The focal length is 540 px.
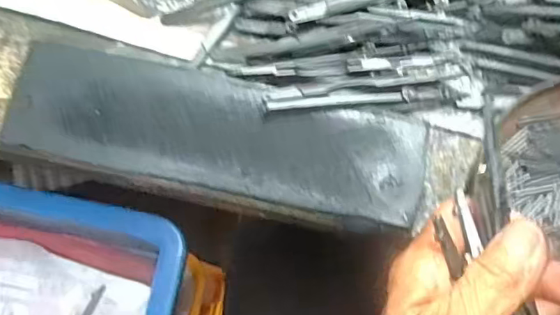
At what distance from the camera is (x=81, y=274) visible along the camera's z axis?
36.9cm

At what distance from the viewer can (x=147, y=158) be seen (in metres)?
0.271

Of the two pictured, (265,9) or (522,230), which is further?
(265,9)

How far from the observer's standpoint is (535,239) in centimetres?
19.6

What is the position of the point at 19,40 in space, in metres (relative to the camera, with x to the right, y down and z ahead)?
(-0.145, -0.065, 0.300)

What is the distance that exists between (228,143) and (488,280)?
13.8 centimetres

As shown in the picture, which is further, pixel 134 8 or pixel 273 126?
pixel 134 8

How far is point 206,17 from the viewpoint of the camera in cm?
30.4

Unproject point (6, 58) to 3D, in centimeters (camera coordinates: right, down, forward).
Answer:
(-15.1, -5.5, 29.7)

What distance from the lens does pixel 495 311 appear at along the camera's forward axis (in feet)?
0.615

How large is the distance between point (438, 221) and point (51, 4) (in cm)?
23.9

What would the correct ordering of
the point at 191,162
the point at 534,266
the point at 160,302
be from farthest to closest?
the point at 160,302
the point at 191,162
the point at 534,266

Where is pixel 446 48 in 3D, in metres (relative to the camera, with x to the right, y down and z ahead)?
(0.093, -0.061, 0.302)

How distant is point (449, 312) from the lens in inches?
7.21

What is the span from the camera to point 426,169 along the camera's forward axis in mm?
282

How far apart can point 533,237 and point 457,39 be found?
140 mm

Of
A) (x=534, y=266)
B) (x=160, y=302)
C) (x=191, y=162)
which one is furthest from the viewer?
(x=160, y=302)

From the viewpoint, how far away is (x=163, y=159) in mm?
271

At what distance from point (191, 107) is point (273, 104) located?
42mm

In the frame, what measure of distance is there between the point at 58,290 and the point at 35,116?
0.145 metres

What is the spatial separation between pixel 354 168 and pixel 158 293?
0.132 meters

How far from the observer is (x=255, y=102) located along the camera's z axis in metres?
0.280

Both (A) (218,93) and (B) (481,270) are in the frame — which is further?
(A) (218,93)
